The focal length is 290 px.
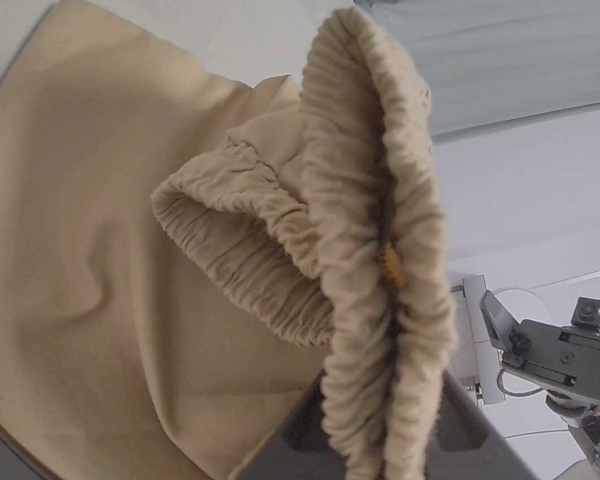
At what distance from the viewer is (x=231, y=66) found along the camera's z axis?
0.803 feet

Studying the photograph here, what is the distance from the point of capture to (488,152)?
1.700m

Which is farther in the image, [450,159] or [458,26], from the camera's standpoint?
[450,159]

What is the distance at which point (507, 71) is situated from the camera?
1.152 metres

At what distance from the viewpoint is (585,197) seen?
1.377m

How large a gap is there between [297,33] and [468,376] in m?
2.551

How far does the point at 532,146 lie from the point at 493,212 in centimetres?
56.3

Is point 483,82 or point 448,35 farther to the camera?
point 483,82

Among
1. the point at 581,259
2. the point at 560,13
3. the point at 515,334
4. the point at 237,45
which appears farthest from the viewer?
the point at 581,259

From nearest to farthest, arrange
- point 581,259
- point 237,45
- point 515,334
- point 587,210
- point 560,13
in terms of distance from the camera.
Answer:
point 515,334 < point 237,45 < point 560,13 < point 587,210 < point 581,259

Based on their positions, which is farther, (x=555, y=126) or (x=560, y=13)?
(x=555, y=126)

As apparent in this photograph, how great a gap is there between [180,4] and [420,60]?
1414 millimetres

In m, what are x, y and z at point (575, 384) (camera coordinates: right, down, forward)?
(0.190, 0.119, 0.144)

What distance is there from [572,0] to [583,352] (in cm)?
156.8

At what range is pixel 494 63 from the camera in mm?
1125

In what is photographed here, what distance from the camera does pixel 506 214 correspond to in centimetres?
169.6

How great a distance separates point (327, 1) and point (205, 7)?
21.40 inches

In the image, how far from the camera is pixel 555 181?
148.4cm

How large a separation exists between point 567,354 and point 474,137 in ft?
6.745

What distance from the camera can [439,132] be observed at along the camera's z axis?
5.761 ft

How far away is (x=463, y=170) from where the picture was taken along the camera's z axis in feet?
5.902

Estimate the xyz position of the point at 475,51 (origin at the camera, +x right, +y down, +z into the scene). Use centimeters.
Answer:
(83.8, -93.6, 107.6)

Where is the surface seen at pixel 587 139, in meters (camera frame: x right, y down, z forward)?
(1.996, -0.655, 1.315)
